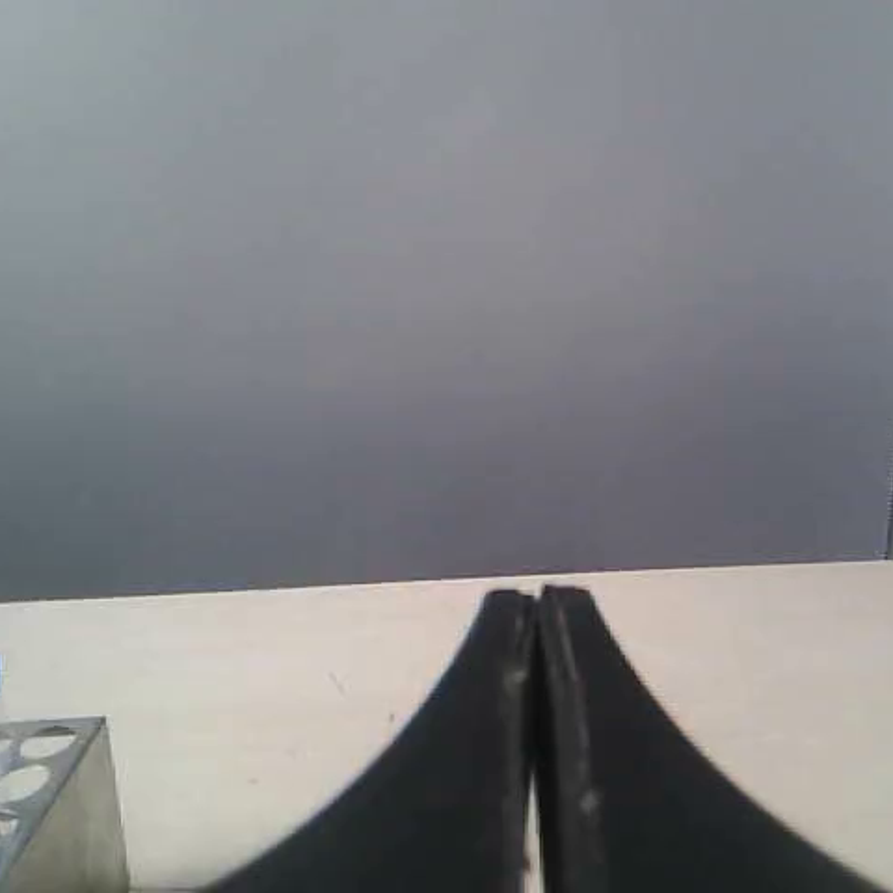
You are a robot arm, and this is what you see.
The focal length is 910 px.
1. I need to know whether the rack at [53, 810] is less than 5.7in from the hand's fingertips.
[A] No
[B] Yes
[A] No
